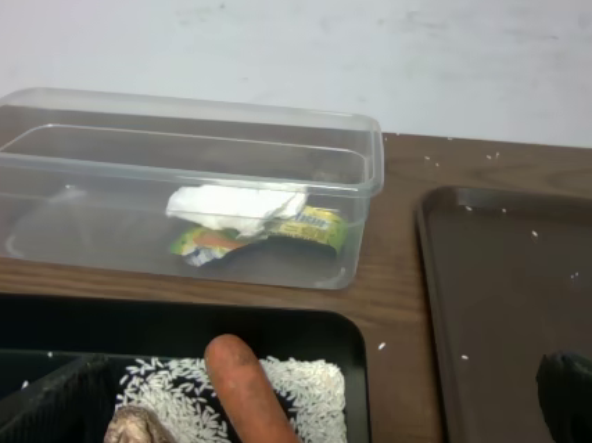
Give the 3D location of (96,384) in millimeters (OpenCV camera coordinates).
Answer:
(-39, 32, 90)

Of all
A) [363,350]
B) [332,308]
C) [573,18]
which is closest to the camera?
[363,350]

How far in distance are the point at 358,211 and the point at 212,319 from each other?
11.6 cm

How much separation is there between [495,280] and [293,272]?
0.165 metres

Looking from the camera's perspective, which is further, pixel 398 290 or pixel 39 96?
pixel 39 96

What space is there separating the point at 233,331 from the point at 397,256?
164 mm

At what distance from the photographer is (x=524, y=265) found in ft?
1.213

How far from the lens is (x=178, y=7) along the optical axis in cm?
55.3

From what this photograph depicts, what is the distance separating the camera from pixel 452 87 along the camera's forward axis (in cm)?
56.9

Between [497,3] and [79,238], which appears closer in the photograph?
[79,238]

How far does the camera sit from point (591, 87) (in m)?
0.548

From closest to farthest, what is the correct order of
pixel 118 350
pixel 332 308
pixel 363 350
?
pixel 363 350 → pixel 118 350 → pixel 332 308

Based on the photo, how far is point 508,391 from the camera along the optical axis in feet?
0.883

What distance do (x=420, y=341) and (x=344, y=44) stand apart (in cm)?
39.4

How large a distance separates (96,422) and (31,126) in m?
0.398

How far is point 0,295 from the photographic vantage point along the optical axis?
282 mm

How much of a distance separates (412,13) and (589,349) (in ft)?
1.364

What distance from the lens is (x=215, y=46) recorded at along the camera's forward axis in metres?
0.574

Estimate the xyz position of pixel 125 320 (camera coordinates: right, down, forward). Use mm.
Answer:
(-103, 60, 282)

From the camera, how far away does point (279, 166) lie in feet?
1.341

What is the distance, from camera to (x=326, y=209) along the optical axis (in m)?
0.302

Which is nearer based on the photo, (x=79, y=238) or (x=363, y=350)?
(x=363, y=350)

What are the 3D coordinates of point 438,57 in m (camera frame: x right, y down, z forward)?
(0.180, -0.207, 0.551)
